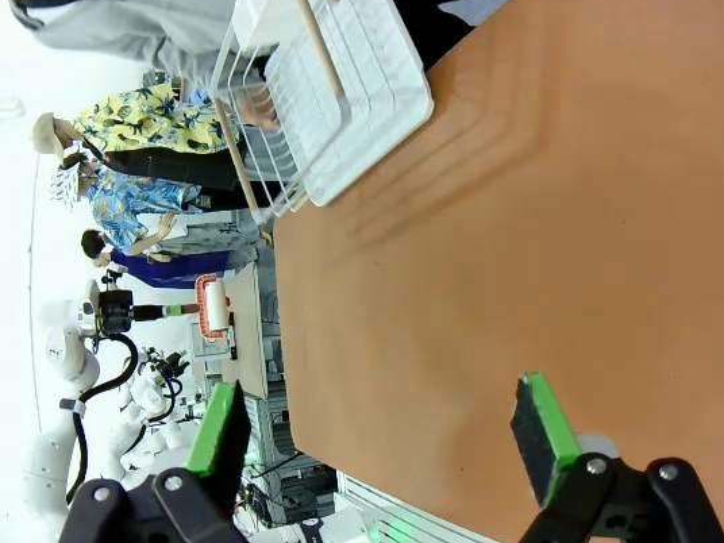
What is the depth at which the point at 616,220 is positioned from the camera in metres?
0.38

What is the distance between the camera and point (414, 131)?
2.260 ft

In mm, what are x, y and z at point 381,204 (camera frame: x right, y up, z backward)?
(32, 109, -794)

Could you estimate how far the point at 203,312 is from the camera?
1.01 meters

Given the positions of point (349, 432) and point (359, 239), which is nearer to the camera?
point (359, 239)

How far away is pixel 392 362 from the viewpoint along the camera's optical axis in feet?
2.54

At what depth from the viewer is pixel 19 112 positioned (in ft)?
9.45

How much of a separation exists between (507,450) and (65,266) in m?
3.33

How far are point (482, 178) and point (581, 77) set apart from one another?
0.18m

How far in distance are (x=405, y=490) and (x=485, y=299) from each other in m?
0.38

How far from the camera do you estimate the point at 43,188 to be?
2.97 m

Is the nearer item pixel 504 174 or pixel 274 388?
pixel 504 174

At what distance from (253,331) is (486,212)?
1485mm

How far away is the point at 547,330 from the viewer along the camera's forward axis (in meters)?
0.46

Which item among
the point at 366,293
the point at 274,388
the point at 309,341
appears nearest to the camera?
the point at 366,293

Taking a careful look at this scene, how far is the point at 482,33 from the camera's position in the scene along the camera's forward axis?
0.53m

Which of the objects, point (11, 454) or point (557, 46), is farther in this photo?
point (11, 454)

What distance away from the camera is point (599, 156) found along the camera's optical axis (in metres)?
0.39

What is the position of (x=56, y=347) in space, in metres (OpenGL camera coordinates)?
(-0.644, -0.158, -0.880)

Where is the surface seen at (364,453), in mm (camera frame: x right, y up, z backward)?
(1, -346, -889)

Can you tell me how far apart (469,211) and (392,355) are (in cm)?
29.8

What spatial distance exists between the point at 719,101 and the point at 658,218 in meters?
0.11

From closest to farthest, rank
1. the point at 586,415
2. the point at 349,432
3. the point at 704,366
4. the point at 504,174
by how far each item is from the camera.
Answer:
1. the point at 704,366
2. the point at 586,415
3. the point at 504,174
4. the point at 349,432
